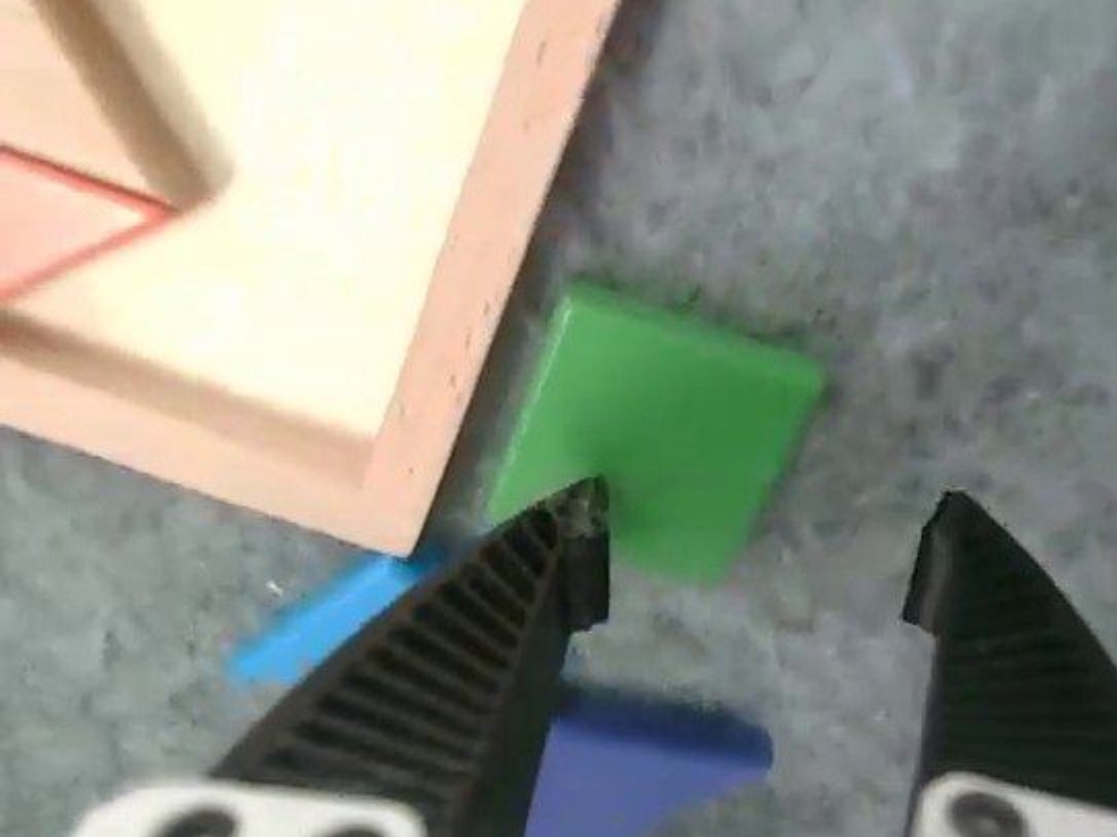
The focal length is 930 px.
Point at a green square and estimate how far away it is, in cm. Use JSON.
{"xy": [665, 404], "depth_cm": 11.8}
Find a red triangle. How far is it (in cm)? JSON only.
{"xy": [62, 216], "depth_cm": 10.9}
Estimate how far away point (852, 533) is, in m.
0.14
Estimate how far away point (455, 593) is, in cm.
10.0
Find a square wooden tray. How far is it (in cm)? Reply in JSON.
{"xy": [381, 38], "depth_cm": 10.9}
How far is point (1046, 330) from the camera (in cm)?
12.4
